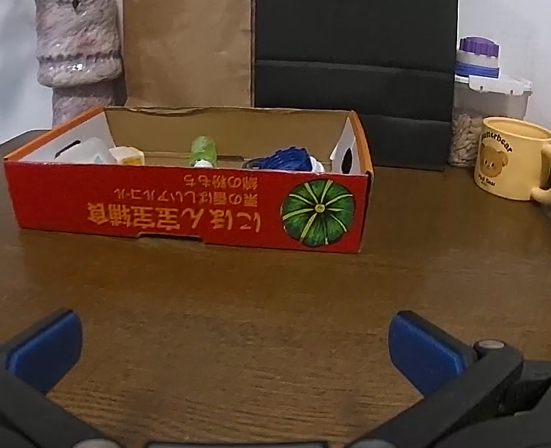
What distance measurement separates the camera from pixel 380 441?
0.062 m

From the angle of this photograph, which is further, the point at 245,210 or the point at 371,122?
the point at 371,122

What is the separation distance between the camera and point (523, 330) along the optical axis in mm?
295

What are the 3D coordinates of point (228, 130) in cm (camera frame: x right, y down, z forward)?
(-5.8, -11.7, 58.3)

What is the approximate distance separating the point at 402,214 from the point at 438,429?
16.45 inches

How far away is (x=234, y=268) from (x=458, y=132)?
1.237 feet

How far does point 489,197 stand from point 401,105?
157mm

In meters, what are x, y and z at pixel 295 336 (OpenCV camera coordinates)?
(0.013, 0.072, 0.296)

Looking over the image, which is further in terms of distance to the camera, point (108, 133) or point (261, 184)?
point (108, 133)

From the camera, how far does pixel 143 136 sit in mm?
597

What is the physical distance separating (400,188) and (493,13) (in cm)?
32.8

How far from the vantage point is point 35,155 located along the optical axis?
430 millimetres

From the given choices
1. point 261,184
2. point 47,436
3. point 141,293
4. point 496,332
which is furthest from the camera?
point 261,184

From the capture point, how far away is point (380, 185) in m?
0.533

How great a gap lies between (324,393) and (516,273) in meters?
0.215

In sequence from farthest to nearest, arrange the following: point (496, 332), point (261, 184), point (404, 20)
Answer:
point (404, 20) > point (261, 184) > point (496, 332)

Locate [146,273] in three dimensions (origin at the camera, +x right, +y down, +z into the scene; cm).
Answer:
(-9.9, 3.9, 35.4)

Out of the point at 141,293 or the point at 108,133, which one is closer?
the point at 141,293

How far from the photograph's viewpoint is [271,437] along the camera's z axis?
0.220 meters

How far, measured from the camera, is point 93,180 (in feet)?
1.242

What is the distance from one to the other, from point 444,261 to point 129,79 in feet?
1.750

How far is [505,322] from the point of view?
0.306 meters

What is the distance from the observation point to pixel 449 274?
364mm
